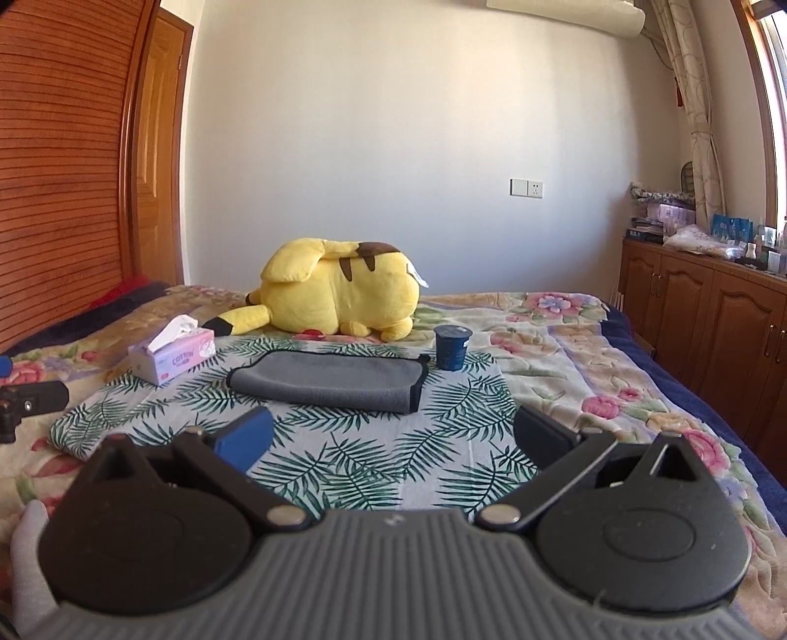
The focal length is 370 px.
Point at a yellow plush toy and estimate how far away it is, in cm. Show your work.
Position in the image: (329, 287)
Edge pixels: (315, 329), (318, 239)
Apparent size = √((318 − 315)² + (329 − 239)²) = 90 px
Actual size ≈ 21.0 cm
Distance from the camera = focal length × actual size ÷ apparent size = 370 × 21.0 ÷ 90 = 86.3 cm
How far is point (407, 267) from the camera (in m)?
0.83
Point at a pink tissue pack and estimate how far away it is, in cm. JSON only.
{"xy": [157, 368], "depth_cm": 49.3}
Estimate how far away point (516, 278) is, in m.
1.77
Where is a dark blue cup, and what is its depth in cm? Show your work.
Position in the image: (452, 340)
Edge pixels: (436, 344), (466, 351)
Apparent size = √((466 − 436)² + (351 − 344)²) = 31 px
Actual size ≈ 5.3 cm
Distance from the camera = focal length × actual size ÷ apparent size = 370 × 5.3 ÷ 31 = 63.3 cm
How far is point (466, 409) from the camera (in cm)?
49.7
